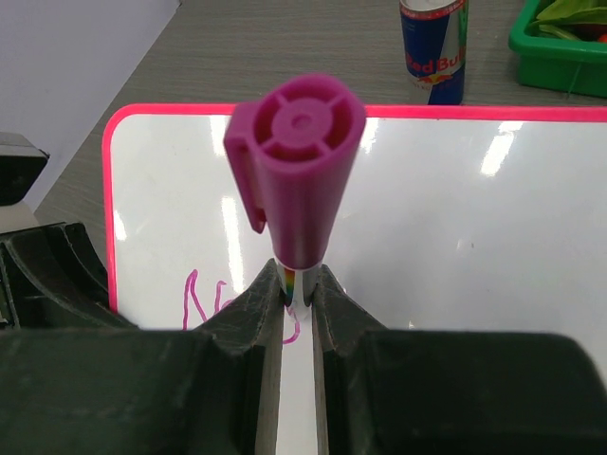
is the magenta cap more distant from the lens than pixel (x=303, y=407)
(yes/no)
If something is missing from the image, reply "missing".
No.
